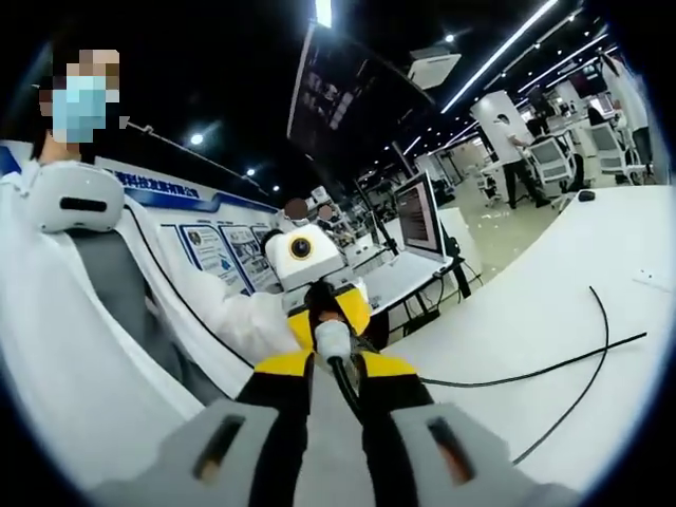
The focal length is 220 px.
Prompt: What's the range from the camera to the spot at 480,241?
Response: ~278.8 centimeters

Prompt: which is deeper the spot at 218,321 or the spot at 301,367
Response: the spot at 218,321

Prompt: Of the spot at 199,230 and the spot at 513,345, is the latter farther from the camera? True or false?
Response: false

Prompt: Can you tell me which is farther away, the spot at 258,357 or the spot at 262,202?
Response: the spot at 262,202

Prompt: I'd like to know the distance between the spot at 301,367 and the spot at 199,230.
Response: ~240.3 centimeters

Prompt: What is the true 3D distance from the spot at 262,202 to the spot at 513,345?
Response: ~437.9 centimeters

